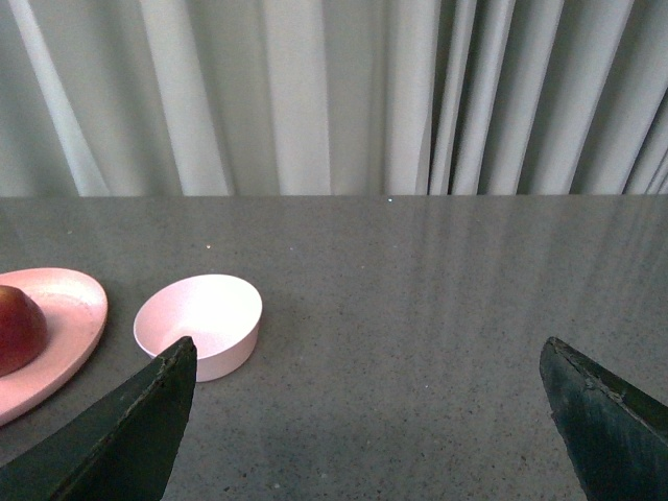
Query: Tell me the distance from the camera to pixel (554, 229). Reply in plain English.
Result: I'd say 0.621 meters.
Query: Which of pixel (181, 402) and pixel (454, 241) is at the front, depth-wise? Reply in plain English.
Result: pixel (181, 402)
Query: Which one is less deep in the scene, pixel (428, 145) or pixel (501, 19)? Reply in plain English.
Result: Pixel (501, 19).
Query: In terms of distance to the camera, which is greater: pixel (287, 328) or pixel (552, 163)? Reply in plain English.
Result: Pixel (552, 163) is deeper.
